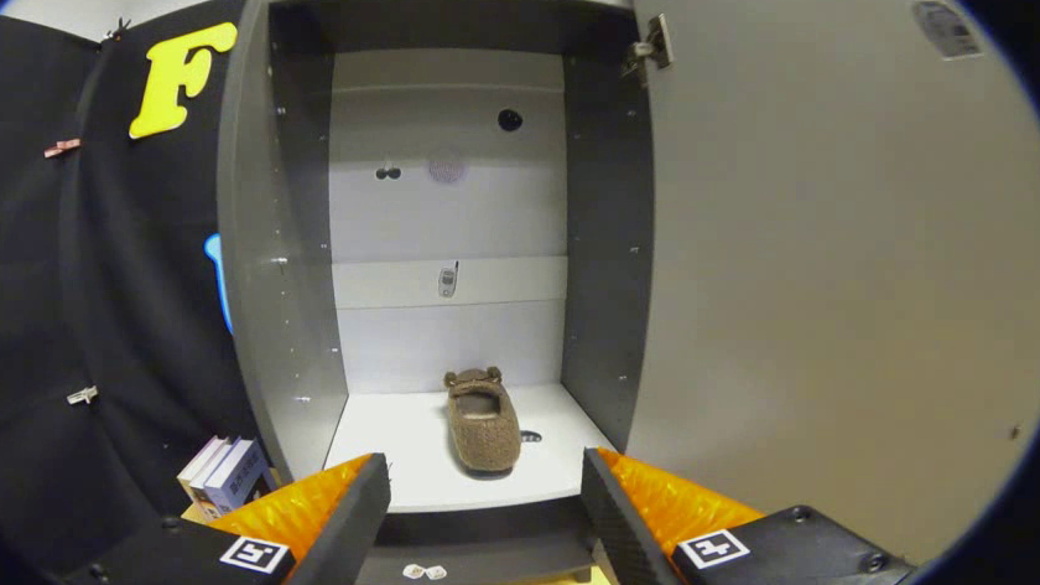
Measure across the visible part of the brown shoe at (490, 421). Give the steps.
Actual size ≈ 7.4 cm
Edges: (448, 427), (517, 418)
Size in the image = √((517 - 448)² + (427 - 418)²) = 70 px
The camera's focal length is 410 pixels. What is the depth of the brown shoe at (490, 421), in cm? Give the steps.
Depth = focal length · actual size / size in the image = 410 · 7.4 / 70 = 43.3 cm
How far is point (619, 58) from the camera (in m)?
0.358
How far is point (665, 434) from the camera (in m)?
0.310
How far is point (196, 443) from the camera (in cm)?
68.9
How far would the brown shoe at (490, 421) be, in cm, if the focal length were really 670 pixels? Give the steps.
Depth = focal length · actual size / size in the image = 670 · 7.4 / 70 = 70.8 cm
